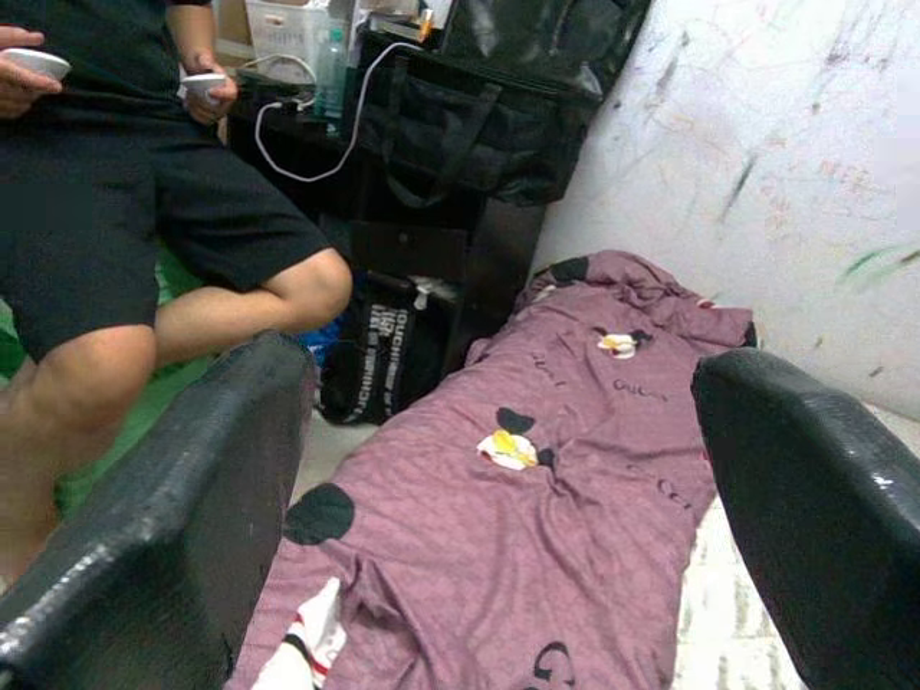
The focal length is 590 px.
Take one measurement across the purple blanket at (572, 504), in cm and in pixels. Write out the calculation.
Real span ≈ 41.3 cm
Endpoints: (354, 453), (693, 533)
Apparent span = √((693 − 354)² + (533 − 453)²) = 348 px
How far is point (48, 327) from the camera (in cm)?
67.3
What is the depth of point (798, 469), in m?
0.073
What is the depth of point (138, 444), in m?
0.063
